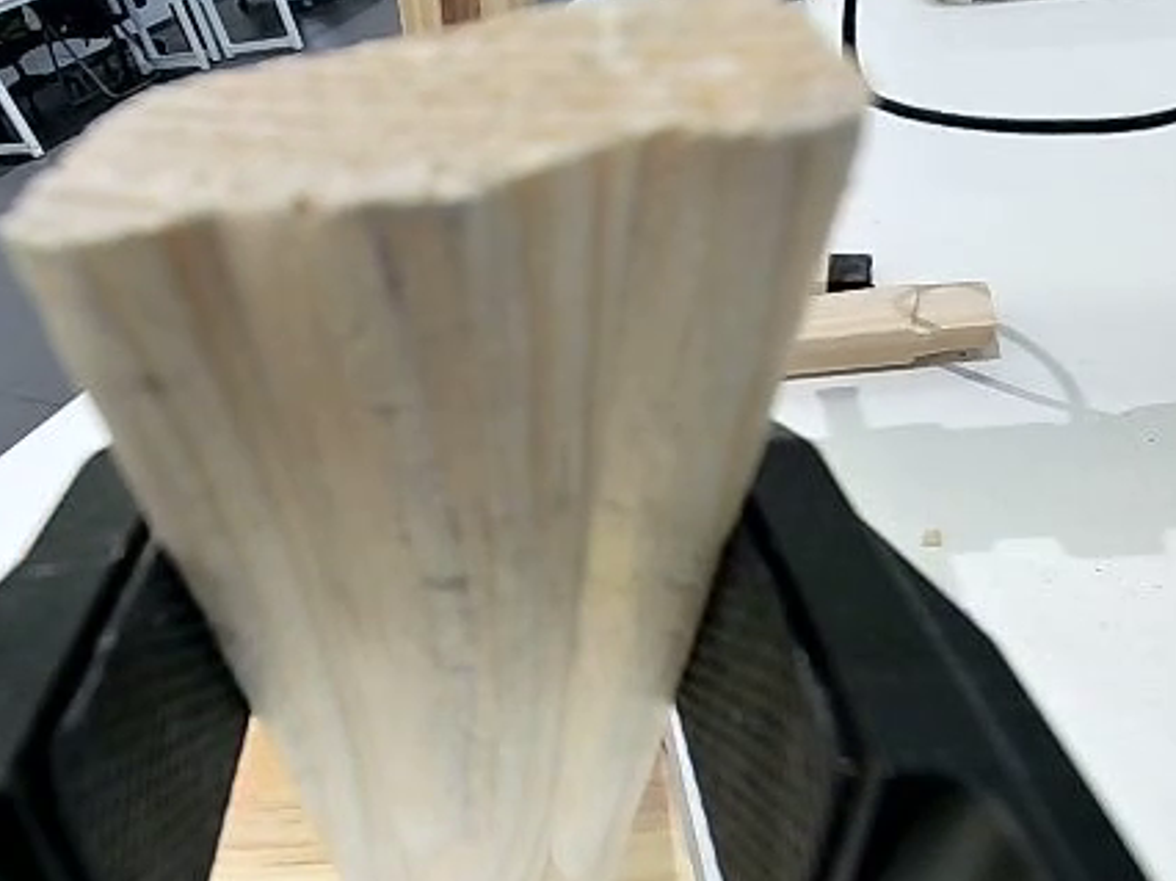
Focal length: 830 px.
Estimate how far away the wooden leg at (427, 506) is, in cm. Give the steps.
Real size: about 5.2 cm
Edges: (214, 622), (804, 302)
Apparent size = sqrt((804 - 214)^2 + (622 - 302)^2) = 671 px
Depth = focal length * real size / apparent size = 830 * 5.2 / 671 = 6.4 cm
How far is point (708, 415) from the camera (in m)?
0.060
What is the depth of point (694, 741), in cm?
7.8
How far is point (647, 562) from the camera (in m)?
0.067
